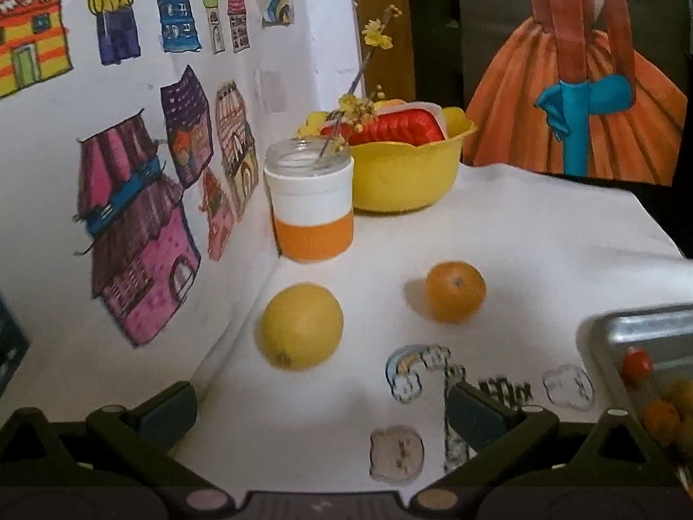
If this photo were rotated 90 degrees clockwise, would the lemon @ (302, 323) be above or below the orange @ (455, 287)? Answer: above
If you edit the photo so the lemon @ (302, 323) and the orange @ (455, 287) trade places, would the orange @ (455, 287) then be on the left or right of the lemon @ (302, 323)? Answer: left
